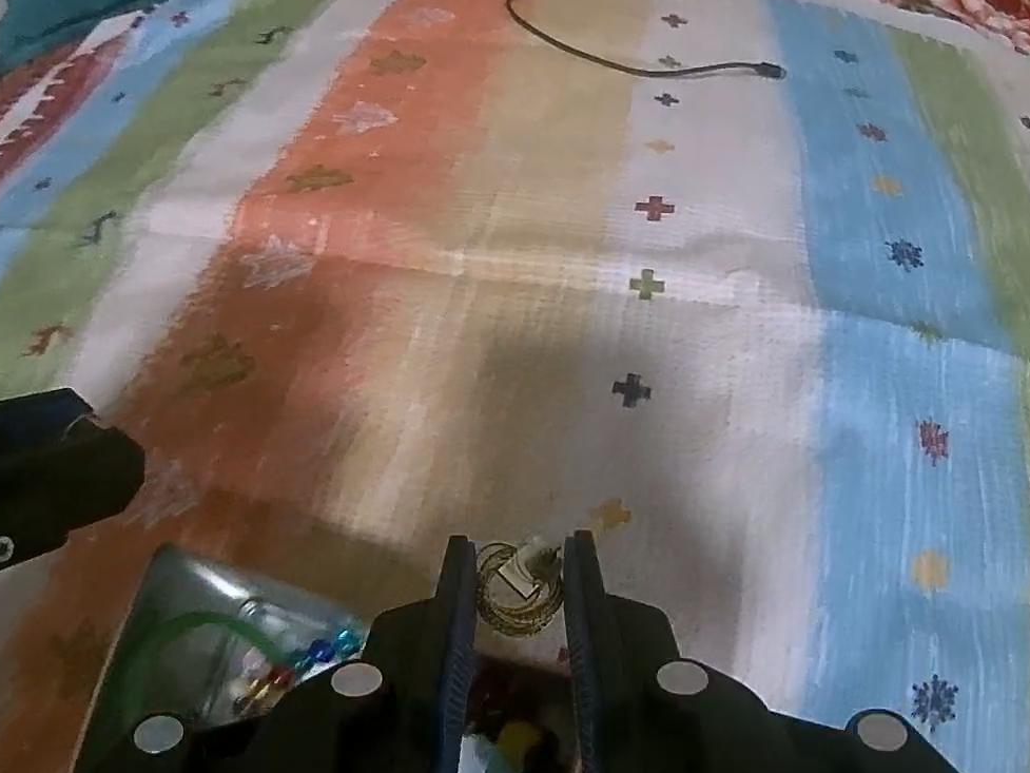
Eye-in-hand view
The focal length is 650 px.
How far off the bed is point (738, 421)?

about 0.0cm

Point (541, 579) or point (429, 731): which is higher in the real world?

point (429, 731)

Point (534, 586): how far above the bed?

about 11.5cm

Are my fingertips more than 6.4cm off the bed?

yes

